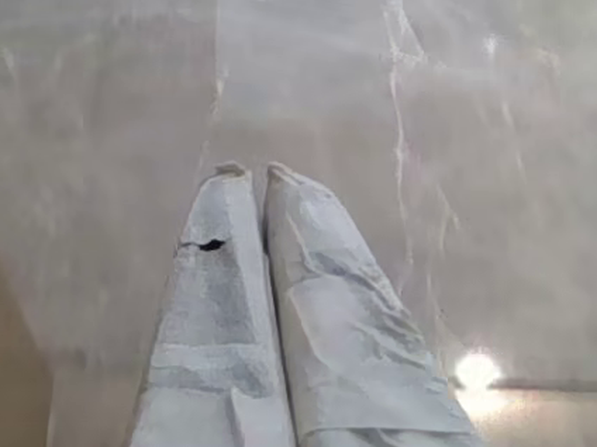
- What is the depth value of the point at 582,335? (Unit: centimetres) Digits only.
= 81.3
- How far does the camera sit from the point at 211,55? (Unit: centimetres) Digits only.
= 91.8
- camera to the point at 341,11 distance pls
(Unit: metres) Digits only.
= 0.955
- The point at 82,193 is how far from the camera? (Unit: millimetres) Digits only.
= 834
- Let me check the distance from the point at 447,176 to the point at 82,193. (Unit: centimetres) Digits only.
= 33.8
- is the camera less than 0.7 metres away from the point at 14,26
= no
